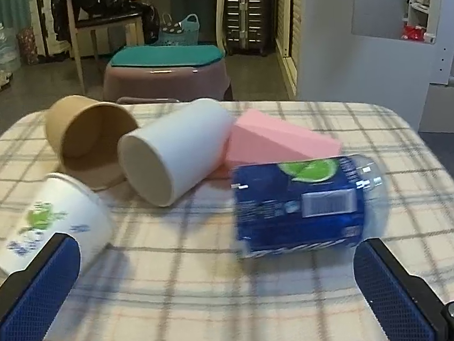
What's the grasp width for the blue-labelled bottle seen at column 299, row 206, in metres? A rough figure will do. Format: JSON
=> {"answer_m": 0.06}
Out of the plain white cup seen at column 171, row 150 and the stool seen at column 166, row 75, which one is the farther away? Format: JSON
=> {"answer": "stool"}
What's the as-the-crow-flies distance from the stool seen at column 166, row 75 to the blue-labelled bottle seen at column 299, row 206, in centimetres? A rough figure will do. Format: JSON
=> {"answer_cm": 62}
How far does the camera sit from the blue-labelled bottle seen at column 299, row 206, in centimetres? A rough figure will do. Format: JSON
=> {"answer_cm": 20}
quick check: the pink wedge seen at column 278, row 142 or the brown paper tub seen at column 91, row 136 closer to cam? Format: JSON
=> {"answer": "pink wedge"}
